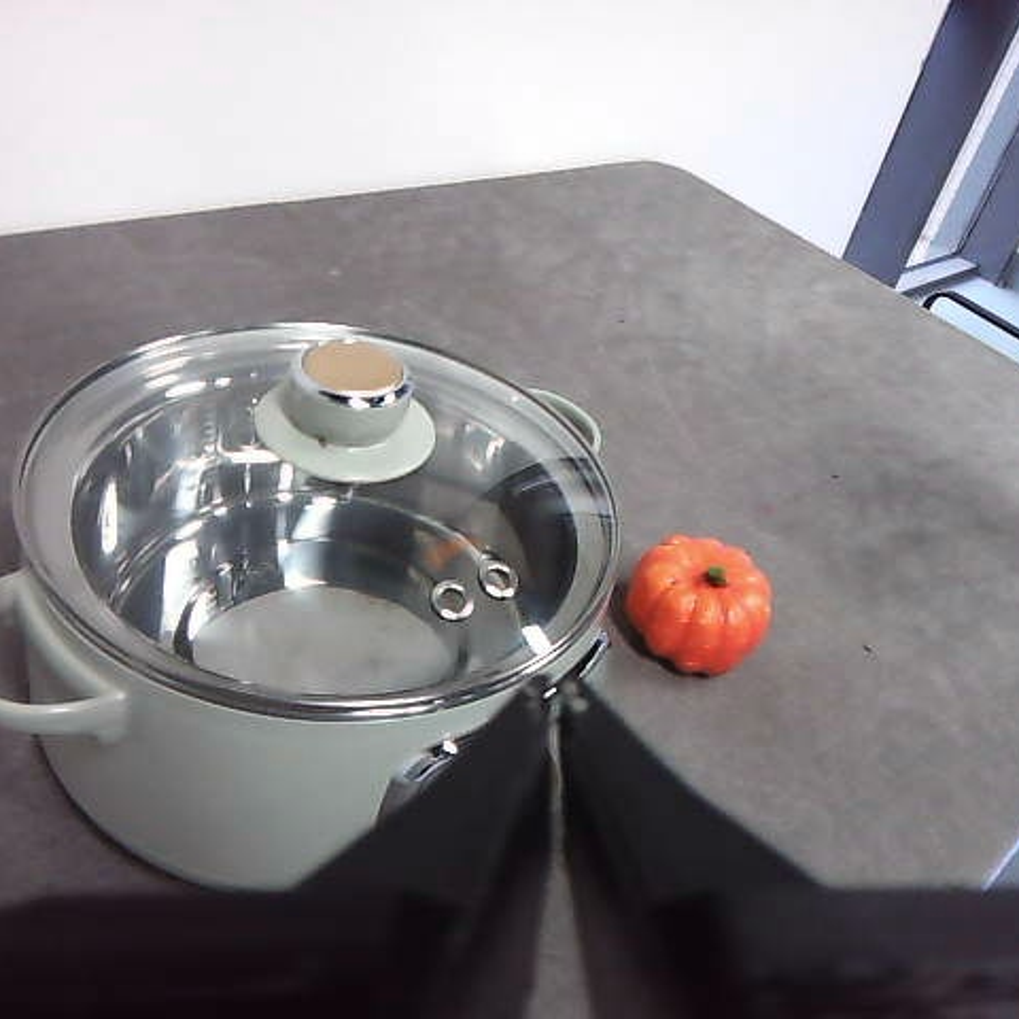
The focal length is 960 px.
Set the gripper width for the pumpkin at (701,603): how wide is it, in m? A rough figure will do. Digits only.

0.08

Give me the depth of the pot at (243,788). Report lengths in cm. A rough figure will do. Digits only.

34

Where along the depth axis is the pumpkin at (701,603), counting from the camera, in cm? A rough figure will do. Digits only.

53

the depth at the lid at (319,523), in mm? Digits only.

497

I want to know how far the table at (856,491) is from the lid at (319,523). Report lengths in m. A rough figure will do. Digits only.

0.42

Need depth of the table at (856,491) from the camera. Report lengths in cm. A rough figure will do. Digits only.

73

